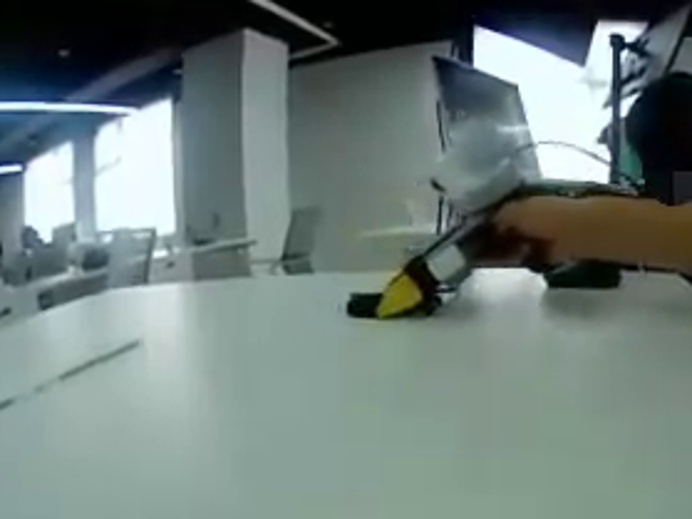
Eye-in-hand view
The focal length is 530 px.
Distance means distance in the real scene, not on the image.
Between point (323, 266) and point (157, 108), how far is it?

3.09 m or so.

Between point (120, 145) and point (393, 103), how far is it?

3.74 m or so.

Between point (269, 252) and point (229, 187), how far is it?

0.66 m or so.

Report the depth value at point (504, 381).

0.29 m, roughly.

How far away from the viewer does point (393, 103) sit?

Somewhere near 5.03 m.

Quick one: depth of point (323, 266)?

It's 5.38 m away.

